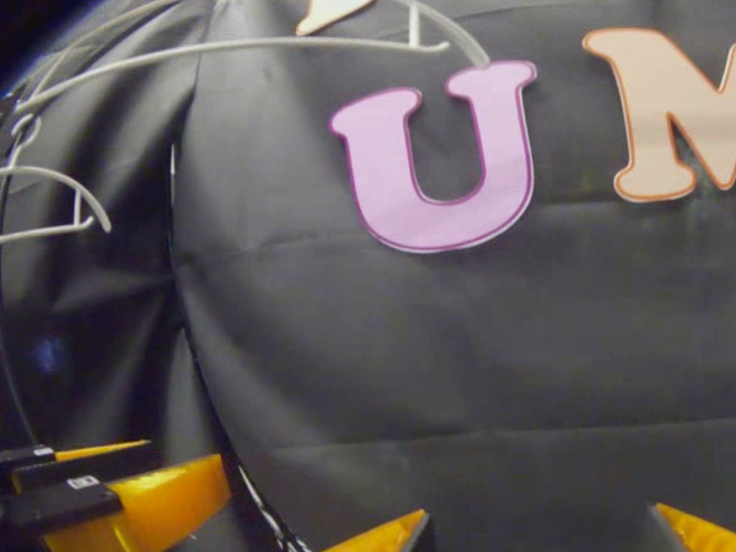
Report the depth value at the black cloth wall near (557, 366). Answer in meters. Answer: 0.463
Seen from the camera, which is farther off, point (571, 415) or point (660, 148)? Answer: point (571, 415)
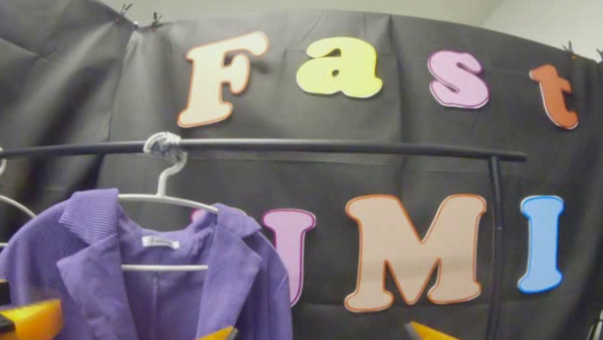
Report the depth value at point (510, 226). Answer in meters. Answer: 0.649
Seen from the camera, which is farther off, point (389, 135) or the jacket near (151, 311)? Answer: point (389, 135)
